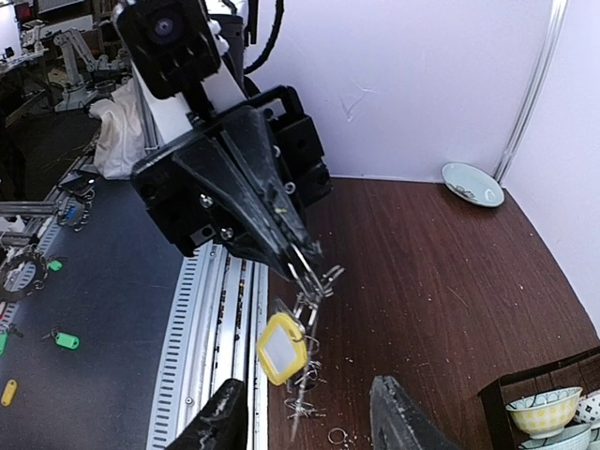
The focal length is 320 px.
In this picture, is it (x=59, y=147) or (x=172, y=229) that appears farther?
(x=59, y=147)

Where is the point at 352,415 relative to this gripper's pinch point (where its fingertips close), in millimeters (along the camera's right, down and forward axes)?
(65, 210, 286)

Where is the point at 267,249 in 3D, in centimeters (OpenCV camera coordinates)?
(-1.2, 0.9, 10.5)

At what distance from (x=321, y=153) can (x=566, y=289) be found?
2.411 feet

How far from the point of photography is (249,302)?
0.506 metres

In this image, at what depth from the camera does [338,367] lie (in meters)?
0.433

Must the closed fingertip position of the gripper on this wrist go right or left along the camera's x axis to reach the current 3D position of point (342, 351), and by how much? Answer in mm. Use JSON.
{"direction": "right", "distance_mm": 56}

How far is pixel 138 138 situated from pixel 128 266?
0.339 meters

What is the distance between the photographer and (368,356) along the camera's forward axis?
0.448 metres

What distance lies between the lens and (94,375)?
1.214 feet

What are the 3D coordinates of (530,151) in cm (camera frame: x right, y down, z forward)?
(63.5, -19.9, 72.7)

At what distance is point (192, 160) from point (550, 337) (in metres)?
0.675

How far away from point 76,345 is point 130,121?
0.527 m

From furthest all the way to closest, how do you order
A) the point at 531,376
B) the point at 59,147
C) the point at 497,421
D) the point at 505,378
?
the point at 59,147
the point at 531,376
the point at 505,378
the point at 497,421

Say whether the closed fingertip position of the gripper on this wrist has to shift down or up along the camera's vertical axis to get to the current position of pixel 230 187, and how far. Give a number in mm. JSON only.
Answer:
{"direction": "up", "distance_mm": 68}

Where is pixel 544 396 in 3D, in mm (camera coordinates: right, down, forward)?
(380, 276, 352)

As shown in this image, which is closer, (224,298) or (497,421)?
(497,421)

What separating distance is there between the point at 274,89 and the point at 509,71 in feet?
2.671

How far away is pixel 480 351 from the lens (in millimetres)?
453

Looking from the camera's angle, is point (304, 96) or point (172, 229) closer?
point (172, 229)

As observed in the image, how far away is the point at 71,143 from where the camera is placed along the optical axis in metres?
2.229

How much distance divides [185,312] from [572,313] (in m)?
0.780

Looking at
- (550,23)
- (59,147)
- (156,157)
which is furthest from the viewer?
(59,147)

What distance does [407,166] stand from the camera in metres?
0.864

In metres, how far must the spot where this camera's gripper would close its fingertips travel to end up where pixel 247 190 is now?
0.073

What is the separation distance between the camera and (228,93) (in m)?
0.157

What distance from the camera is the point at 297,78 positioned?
0.689m
